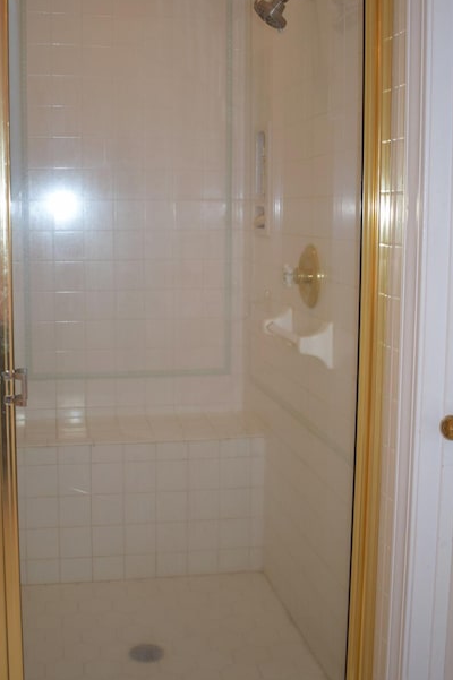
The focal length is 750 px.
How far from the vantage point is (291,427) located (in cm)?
208

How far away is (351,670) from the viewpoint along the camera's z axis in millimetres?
1875

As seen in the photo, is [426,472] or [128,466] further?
[128,466]

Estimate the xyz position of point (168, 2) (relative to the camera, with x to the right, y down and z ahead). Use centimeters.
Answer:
(-14, -82, 178)

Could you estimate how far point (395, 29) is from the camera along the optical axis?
1.58 metres

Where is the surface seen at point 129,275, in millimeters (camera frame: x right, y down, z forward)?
(-247, -165, 1904)

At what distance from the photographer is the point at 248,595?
207 centimetres

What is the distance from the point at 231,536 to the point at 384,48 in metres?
1.27

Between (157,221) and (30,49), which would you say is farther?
(157,221)

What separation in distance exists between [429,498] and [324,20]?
1.11 m

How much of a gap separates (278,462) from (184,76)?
1.08 m

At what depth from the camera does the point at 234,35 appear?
1976 millimetres

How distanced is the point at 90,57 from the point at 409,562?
140 centimetres

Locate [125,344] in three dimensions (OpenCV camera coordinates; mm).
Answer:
(-258, 11, 1902)

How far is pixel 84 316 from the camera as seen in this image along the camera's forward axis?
1837 mm

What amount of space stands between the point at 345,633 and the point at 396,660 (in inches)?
7.4

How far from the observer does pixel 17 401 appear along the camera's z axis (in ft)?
5.36

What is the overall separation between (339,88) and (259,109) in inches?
14.0

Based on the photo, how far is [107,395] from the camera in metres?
1.89

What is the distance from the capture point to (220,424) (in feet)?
6.81

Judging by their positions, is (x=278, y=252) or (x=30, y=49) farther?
(x=278, y=252)
